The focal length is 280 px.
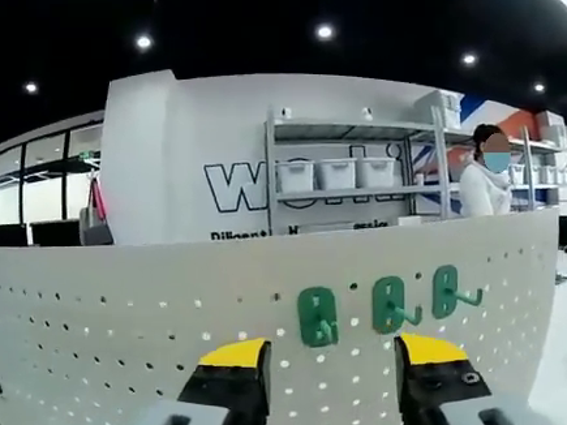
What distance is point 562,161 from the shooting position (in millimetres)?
2496

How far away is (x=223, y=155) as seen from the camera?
101.08 inches

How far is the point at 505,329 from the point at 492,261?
85 mm

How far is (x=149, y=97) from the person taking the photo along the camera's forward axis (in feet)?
7.452

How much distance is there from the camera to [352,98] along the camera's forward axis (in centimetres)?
270.5

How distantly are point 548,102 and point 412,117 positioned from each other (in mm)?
3103

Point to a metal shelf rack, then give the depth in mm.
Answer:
[355, 193], 2075 mm

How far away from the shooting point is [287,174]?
2083mm

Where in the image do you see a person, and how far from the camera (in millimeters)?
(480,177), 1164 millimeters

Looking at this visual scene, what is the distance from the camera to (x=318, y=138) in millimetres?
2503

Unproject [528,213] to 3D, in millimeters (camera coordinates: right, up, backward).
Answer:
(240, -1, -193)

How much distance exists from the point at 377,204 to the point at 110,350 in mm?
2768

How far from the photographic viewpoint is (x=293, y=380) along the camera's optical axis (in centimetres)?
17.4

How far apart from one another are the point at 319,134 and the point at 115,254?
7.833ft

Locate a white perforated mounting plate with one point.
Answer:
[98,322]

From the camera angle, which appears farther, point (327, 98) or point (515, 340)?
point (327, 98)

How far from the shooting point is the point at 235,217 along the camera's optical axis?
101.60 inches

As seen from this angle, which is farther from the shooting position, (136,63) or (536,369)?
(136,63)

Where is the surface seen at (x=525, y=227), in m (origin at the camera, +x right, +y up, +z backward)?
(0.235, -0.016, -0.192)
